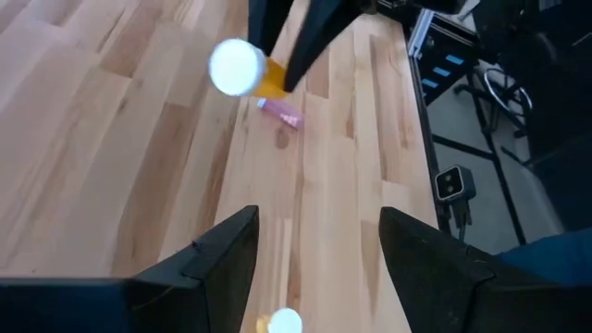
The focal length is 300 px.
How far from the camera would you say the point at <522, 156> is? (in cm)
221.7 centimeters

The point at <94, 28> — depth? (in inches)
14.6 inches

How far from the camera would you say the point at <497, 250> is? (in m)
1.672 meters

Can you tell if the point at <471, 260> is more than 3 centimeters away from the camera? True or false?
True

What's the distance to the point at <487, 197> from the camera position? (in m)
1.857 meters

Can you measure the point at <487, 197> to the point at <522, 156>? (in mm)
665 millimeters

